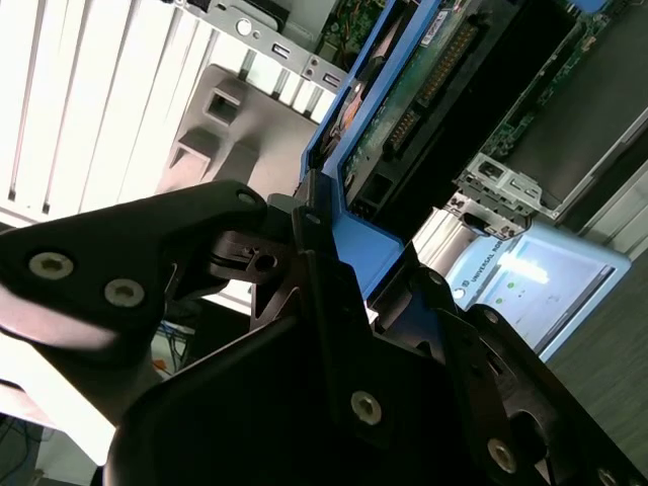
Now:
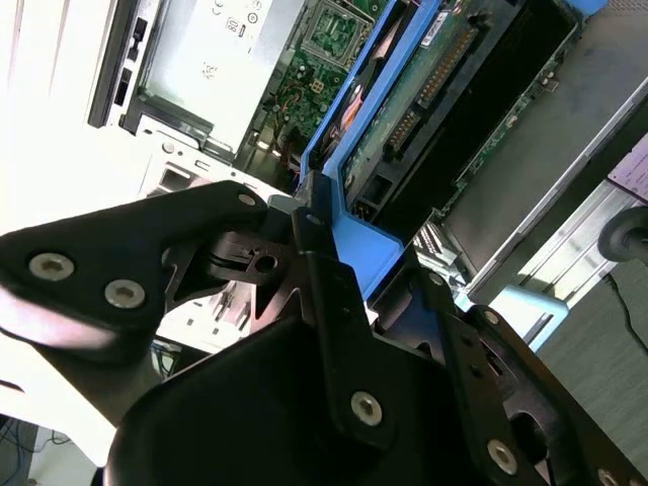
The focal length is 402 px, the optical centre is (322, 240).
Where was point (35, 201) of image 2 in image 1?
[66, 140]
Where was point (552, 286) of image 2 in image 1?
[611, 239]
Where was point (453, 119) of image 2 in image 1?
moved
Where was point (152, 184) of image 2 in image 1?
[193, 119]
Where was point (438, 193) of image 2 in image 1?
moved
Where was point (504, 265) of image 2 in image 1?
[602, 182]
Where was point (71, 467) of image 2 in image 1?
[78, 457]
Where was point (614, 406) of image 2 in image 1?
[630, 395]
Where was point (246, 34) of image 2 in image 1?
out of view
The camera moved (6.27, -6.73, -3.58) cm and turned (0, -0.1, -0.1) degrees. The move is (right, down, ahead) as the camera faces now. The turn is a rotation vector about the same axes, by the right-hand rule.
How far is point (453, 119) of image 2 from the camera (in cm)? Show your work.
Same point in image 1: it moved, so can't triangulate
Estimated depth ~ 12.5 cm
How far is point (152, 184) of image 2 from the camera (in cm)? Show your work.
Same point in image 1: (193, 119)
Lens distortion: small
With the camera's turn undone = (193, 119) rotated by (0, 0.1, 0.1) degrees = (194, 119)
Shift in y = 119 - 184 = -65 px
Pixels from centre = 119 - 240 = -121 px
Depth = (focal length * move down - pixels from centre * move ahead) / shift = (402 * (-6.73) - (-121) * (-3.58)) / (-65) = (-2705.46 - 433.18) / (-65) = -3138.64 / (-65) = 48.3 cm
